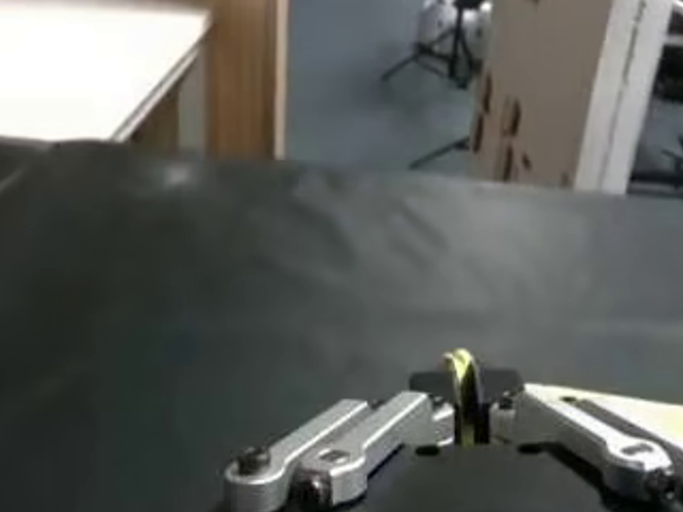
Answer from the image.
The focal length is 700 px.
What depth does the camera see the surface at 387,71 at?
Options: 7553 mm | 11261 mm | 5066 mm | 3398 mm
3398 mm

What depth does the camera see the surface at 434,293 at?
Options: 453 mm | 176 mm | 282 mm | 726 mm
453 mm

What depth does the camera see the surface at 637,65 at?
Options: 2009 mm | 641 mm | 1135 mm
1135 mm

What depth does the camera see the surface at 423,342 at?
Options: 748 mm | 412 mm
412 mm

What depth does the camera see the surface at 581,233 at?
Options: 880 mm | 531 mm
531 mm

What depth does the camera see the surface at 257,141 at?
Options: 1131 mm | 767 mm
1131 mm

